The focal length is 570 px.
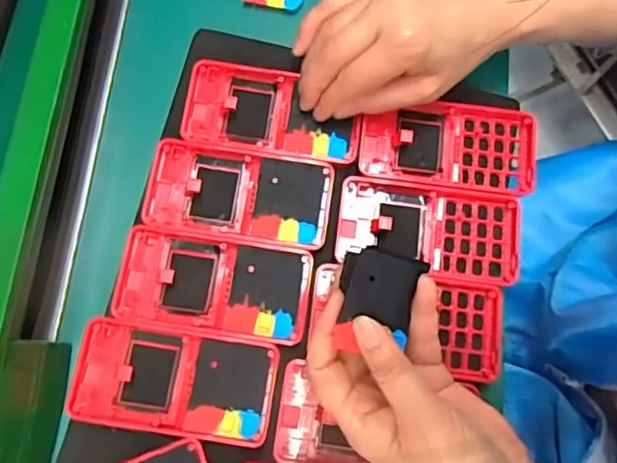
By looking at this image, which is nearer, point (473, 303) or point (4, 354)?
point (4, 354)

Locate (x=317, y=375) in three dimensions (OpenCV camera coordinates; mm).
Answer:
(5, 77, 313)

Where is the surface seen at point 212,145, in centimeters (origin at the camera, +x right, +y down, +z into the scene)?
(-6.6, -6.0, 39.5)

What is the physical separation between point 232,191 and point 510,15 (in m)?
0.216

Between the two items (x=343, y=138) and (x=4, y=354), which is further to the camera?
(x=343, y=138)

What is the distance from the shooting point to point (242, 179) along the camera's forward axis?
0.401m

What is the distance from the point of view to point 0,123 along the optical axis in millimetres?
312

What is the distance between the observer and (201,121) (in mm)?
408

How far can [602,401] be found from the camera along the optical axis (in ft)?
1.171

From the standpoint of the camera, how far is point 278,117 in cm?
41.4

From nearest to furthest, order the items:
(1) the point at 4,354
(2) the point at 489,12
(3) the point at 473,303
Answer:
(1) the point at 4,354 → (2) the point at 489,12 → (3) the point at 473,303

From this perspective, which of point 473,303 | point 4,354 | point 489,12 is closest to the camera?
point 4,354

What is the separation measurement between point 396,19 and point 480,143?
120 mm

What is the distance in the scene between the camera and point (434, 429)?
286mm

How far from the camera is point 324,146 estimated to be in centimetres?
39.9

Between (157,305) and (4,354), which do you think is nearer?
(4,354)

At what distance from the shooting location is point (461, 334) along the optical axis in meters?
0.380

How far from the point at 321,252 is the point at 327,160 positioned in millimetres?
64

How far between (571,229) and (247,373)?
0.951ft

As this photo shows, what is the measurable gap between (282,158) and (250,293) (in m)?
0.094

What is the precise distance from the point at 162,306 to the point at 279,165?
0.122m

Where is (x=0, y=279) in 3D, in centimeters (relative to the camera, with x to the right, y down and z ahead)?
(-16.0, 2.5, 30.4)

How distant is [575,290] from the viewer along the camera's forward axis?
364 millimetres
